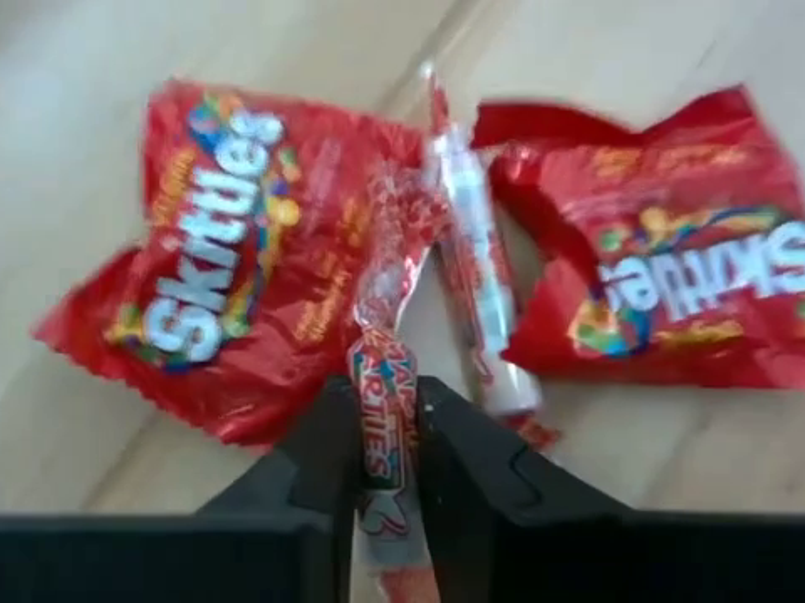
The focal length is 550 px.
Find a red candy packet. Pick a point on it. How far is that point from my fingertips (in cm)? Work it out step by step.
Where the fingertips would meet: at (382, 401), depth ~ 11.0 cm
Red candy packet: at (683, 293), depth ~ 10.7 cm
Forward = object depth - fingertip depth = 10.7 - 11.0 = -0.3 cm
Right of the fingertips ~ 6.0 cm
Down from the fingertips ~ -2.2 cm
Straight-line distance = sqrt(forward**2 + right**2 + down**2) = sqrt((-0.3)**2 + 6.0**2 + (-2.2)**2) = 6.4 cm
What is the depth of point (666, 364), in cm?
10.9
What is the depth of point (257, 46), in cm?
13.6
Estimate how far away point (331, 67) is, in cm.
13.5
